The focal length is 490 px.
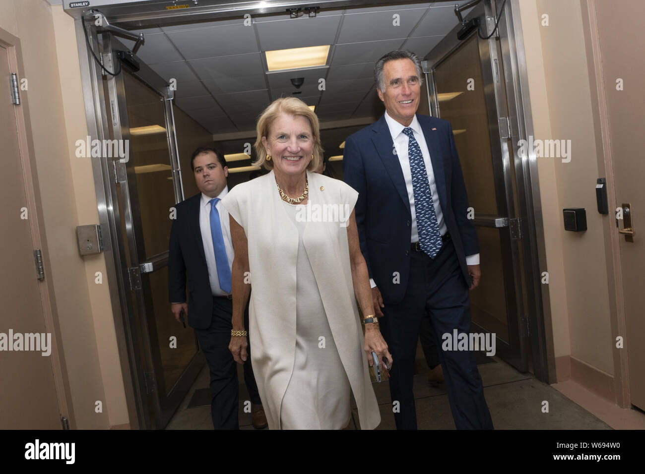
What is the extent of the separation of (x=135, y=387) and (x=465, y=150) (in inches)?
116

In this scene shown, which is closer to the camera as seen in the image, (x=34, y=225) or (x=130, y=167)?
(x=34, y=225)

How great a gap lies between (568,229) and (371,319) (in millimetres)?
1759

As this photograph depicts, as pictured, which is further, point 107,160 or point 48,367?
point 107,160

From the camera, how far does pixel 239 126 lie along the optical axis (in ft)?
26.5

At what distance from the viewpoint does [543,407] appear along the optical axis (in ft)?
9.17

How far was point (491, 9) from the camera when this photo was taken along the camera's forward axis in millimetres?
3084

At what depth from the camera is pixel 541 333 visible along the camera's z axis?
10.2ft

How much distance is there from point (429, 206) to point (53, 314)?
6.34ft

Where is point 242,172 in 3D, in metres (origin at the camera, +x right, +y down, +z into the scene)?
(-2.21, -1.78, 13.62)

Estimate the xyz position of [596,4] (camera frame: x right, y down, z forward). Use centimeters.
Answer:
(140, -119, 251)

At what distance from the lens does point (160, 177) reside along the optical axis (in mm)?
3967

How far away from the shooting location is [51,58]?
274cm

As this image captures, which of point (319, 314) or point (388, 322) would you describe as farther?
point (388, 322)

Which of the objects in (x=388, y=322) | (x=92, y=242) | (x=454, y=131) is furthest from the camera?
(x=454, y=131)

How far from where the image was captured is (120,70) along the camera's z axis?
118 inches

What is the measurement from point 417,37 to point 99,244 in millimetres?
3187

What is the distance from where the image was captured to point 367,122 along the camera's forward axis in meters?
8.80

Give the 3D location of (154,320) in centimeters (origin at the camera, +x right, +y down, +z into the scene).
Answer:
(-112, 56, 327)

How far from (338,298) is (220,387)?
1204 millimetres

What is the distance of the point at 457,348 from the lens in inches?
84.0

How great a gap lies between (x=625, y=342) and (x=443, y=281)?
1.15 meters

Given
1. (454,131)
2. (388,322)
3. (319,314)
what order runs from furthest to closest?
(454,131)
(388,322)
(319,314)
